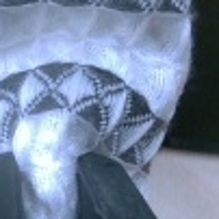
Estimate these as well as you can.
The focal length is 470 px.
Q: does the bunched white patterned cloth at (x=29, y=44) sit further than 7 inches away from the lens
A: no
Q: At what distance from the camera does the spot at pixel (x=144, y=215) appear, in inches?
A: 3.1 inches
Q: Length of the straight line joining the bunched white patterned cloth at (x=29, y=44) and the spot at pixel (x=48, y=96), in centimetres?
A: 1.1 centimetres
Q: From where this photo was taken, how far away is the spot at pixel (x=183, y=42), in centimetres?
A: 10.1 centimetres
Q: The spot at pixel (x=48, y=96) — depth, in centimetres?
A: 9.7 centimetres
